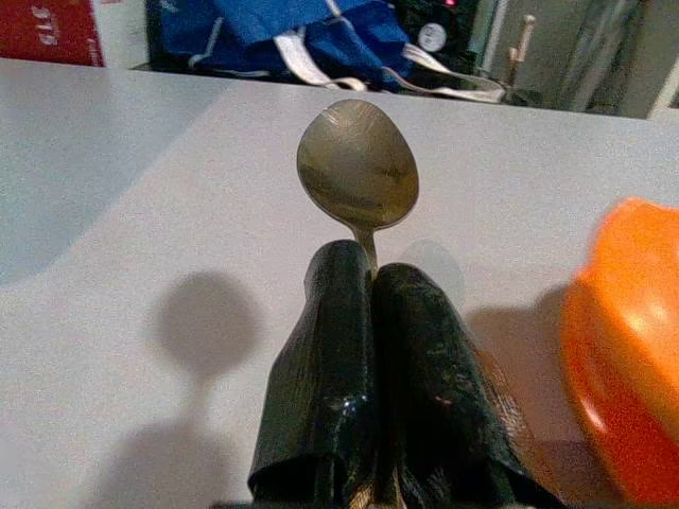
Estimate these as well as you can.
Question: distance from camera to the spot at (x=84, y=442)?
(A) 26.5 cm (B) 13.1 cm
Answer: B

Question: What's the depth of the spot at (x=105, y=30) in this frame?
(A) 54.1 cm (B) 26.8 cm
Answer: A

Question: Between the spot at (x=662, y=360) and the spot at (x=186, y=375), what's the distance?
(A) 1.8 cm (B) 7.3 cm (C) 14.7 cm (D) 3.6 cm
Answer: C

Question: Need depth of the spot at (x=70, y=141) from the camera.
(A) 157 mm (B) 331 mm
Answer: B

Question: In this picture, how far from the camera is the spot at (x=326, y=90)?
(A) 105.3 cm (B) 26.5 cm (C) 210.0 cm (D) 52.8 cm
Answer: D

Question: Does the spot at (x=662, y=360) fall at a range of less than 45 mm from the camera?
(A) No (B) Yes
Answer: A

